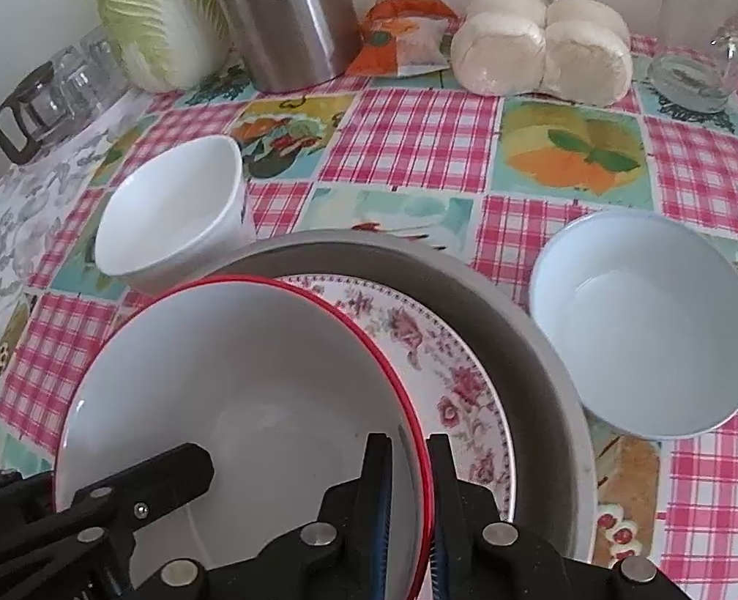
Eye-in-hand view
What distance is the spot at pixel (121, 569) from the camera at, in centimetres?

approximately 8.0 centimetres

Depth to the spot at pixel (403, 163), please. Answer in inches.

approximately 12.5 inches

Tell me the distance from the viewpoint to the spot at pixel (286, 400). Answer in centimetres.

approximately 15.3 centimetres

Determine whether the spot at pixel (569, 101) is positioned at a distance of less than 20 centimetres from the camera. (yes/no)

no

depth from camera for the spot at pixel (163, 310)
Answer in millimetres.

approximately 124 millimetres

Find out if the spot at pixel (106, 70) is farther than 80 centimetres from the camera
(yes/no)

no

